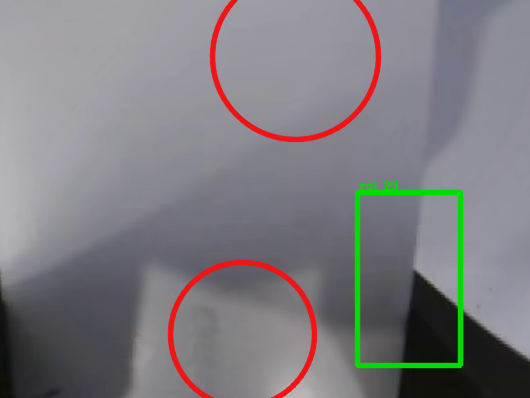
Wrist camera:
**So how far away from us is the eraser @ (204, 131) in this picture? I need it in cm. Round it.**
9 cm

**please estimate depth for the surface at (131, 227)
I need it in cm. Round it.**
9 cm

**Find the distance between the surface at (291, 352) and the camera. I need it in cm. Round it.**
10 cm

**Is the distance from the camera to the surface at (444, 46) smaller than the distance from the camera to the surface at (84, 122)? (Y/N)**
N

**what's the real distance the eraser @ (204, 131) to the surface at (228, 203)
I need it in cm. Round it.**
1 cm

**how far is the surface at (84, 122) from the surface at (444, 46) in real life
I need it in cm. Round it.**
13 cm

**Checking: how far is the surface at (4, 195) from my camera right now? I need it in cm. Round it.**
9 cm

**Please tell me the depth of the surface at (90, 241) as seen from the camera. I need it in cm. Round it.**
9 cm

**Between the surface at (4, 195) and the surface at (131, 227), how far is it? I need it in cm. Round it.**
2 cm

